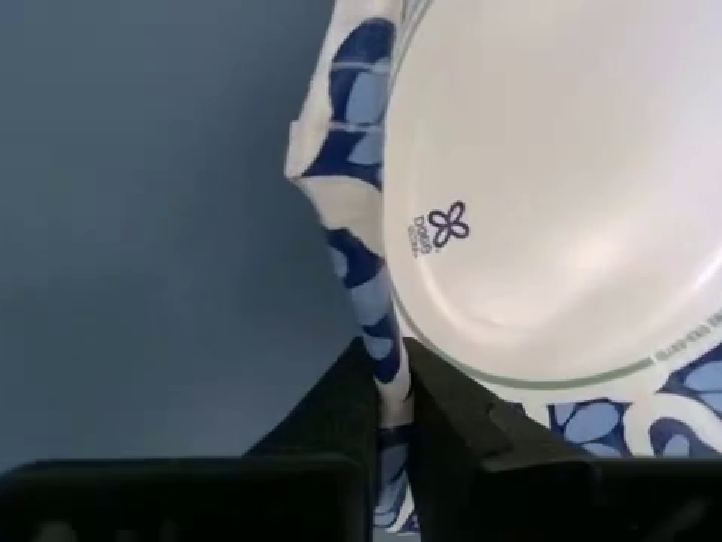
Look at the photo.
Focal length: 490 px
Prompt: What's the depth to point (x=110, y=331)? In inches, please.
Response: About 5.3 in.

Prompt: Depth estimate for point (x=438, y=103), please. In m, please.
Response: About 0.123 m.

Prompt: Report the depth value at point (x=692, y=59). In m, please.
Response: About 0.137 m.

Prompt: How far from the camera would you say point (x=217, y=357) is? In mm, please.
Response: About 143 mm.

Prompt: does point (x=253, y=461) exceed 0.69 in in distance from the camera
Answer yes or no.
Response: Yes.

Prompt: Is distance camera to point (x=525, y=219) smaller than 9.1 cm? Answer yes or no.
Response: No.

